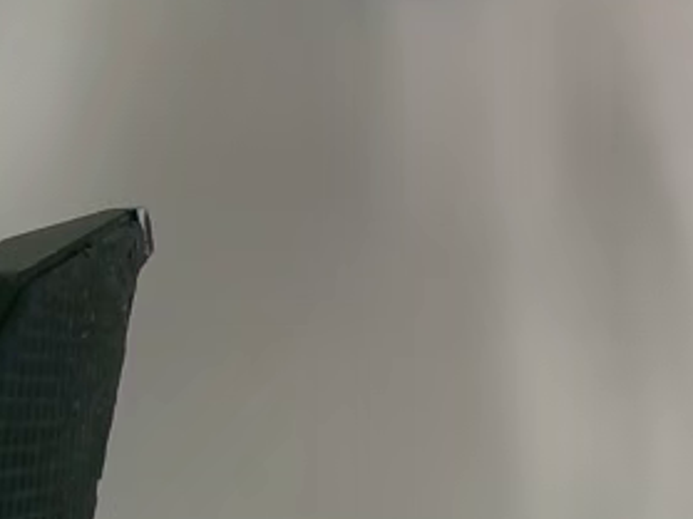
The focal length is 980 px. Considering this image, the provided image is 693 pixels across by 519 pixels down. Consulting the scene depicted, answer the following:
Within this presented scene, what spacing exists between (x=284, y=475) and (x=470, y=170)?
5.8cm

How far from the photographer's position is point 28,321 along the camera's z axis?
0.252 ft

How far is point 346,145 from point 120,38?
0.048m

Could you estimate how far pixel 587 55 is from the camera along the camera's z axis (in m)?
0.171

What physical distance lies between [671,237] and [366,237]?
0.050m

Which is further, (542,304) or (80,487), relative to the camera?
(542,304)

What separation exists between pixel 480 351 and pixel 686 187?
0.045 m

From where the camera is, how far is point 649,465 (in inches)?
5.63

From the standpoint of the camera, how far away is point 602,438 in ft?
0.477

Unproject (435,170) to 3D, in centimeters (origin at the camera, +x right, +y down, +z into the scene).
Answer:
(1.5, -1.5, 16.5)

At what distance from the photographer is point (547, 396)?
14.8 centimetres

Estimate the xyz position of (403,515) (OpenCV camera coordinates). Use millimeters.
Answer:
(8, 36, 143)

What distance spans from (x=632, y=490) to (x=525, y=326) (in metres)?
0.029

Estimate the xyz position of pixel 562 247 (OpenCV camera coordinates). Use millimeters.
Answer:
(35, -2, 157)

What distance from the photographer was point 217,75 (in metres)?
0.175

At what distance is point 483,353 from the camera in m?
0.152

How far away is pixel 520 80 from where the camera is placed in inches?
6.70

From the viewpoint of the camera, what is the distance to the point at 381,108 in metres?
0.170
